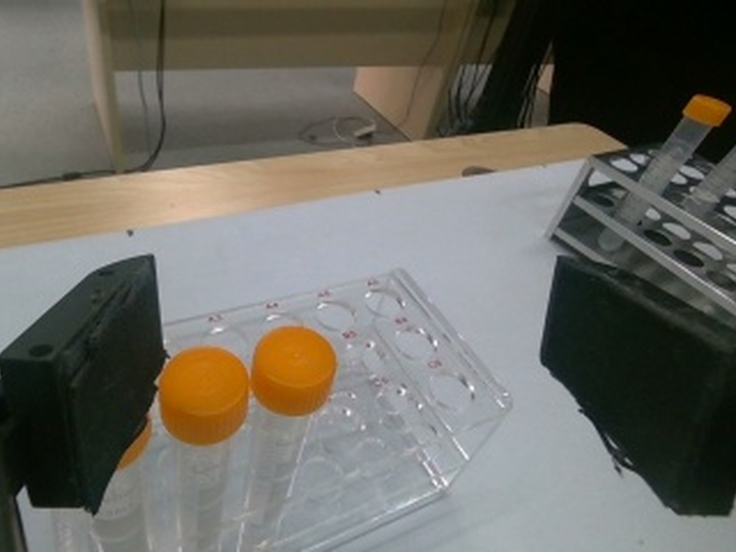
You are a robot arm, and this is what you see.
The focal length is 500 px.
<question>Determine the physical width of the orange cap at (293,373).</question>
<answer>About 19 millimetres.</answer>
